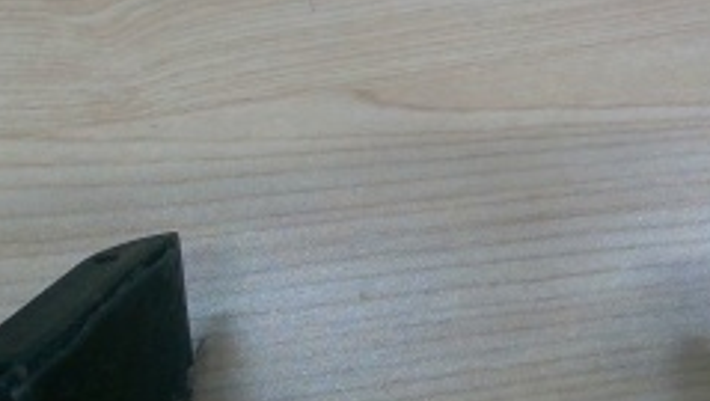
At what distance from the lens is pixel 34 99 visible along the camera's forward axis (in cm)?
15.5

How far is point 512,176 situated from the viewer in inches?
5.33

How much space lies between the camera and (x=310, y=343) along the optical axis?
0.411 feet

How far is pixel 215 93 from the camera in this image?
15.1 centimetres

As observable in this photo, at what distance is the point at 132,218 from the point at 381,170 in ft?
0.176

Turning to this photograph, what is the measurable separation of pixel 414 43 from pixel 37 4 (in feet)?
0.303

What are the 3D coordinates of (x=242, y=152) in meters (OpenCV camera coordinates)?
(-0.024, -0.010, 0.144)

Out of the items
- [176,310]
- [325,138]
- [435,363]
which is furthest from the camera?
[325,138]

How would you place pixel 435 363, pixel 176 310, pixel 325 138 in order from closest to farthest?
pixel 176 310 → pixel 435 363 → pixel 325 138

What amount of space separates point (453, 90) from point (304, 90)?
3.3 centimetres

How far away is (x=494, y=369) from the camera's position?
11.9 cm

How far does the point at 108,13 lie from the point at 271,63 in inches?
1.71

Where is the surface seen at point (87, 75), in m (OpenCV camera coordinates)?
(-0.061, -0.028, 0.156)

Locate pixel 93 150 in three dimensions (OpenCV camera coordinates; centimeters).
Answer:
(-5.7, -1.1, 14.8)

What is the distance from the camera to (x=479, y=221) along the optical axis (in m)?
0.132

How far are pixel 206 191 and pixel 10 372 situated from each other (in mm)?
80

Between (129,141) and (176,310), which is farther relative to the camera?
(129,141)

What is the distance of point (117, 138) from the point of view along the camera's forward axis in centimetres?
14.8

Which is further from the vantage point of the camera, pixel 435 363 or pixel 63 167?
pixel 63 167

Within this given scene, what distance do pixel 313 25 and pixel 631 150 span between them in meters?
0.078

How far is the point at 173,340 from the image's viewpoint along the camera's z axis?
0.095 m

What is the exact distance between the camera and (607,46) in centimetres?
14.7
